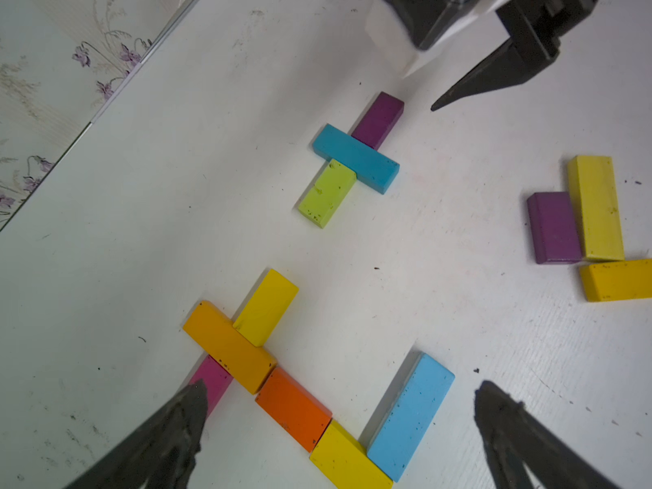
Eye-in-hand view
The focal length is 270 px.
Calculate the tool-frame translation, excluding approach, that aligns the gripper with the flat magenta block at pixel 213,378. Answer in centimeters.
11.1 centimeters left; 12.0 centimeters down.

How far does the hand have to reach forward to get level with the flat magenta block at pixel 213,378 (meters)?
Approximately 0.101 meters.

